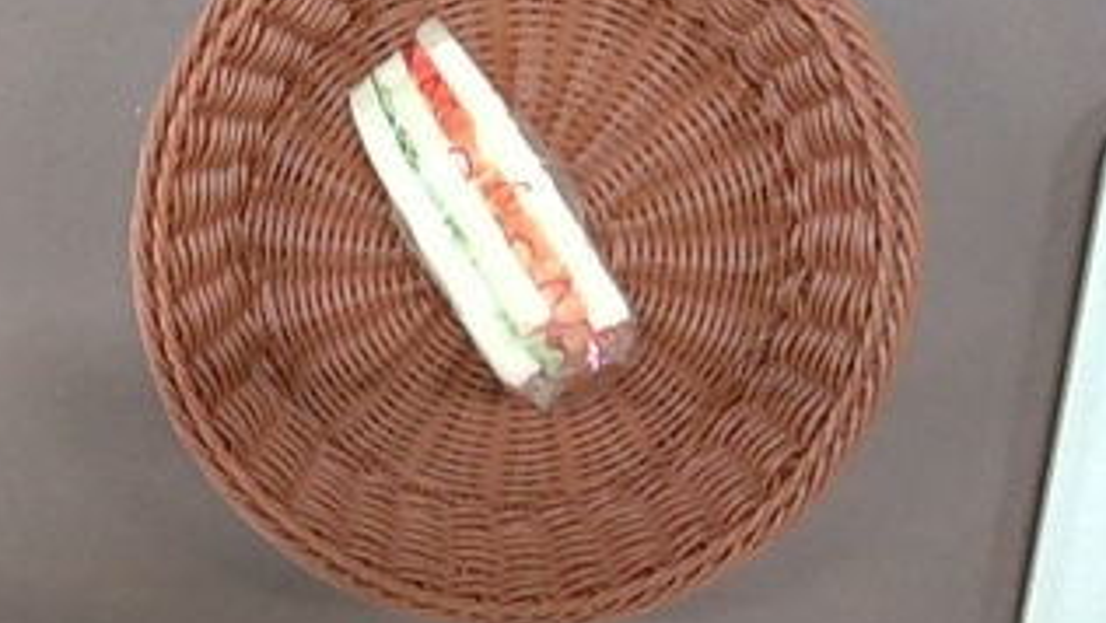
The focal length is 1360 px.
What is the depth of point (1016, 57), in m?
0.53
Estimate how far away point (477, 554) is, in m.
0.57
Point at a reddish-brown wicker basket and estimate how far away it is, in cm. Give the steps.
Pixel: (666, 36)
Edge pixels: (134, 232), (918, 232)
Size in the image = 918 − 134 = 784 px
Physical size ≈ 28.8 cm
Depth = focal length × physical size / size in the image = 1360 × 28.8 / 784 = 50.0 cm
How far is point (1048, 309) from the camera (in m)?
0.56
